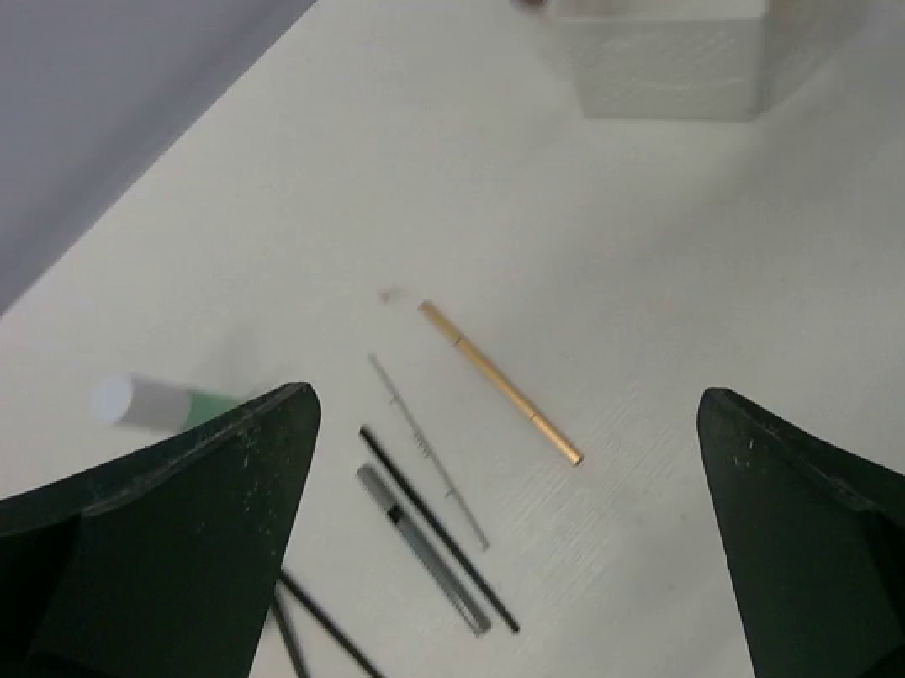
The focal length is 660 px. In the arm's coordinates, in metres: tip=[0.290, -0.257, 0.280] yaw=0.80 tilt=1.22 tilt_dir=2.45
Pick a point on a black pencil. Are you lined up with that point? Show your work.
Black pencil: at (409, 490)
Where the gripper would land if it went straight down: (623, 490)
Offset right in the image ≈ -0.136 m
Offset up in the image ≈ 0.002 m
Image right, in the arm's axes = (cos(yaw), sin(yaw)) = (cos(0.80), sin(0.80)) = (0.697, 0.717)
Image up, in the arm's axes = (-sin(yaw), cos(yaw)) = (-0.717, 0.697)
Move = offset right × image right + offset up × image up = -0.136 × (0.697, 0.717) + 0.002 × (-0.717, 0.697) = (-0.096, -0.096) m
Target = tip + move = (0.290, -0.257) + (-0.096, -0.096) = (0.194, -0.353) m
Distance to move = √((-0.096)² + (-0.096)²) = 0.136 m
Lined up (within 0.02 m)? 0.136 ≥ 0.02, so no
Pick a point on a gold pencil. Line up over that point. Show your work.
Gold pencil: at (428, 308)
Where the gripper would land if it went straight down: (623, 490)
Offset right in the image ≈ -0.127 m
Offset up in the image ≈ 0.122 m
Image right, in the arm's axes = (cos(yaw), sin(yaw)) = (cos(0.80), sin(0.80)) = (0.697, 0.717)
Image up, in the arm's axes = (-sin(yaw), cos(yaw)) = (-0.717, 0.697)
Move = offset right × image right + offset up × image up = -0.127 × (0.697, 0.717) + 0.122 × (-0.717, 0.697) = (-0.176, -0.006) m
Target = tip + move = (0.290, -0.257) + (-0.176, -0.006) = (0.114, -0.263) m
Distance to move = √((-0.176)² + (-0.006)²) = 0.176 m
Lined up already (within 0.02 m)? 0.176 ≥ 0.02, so no
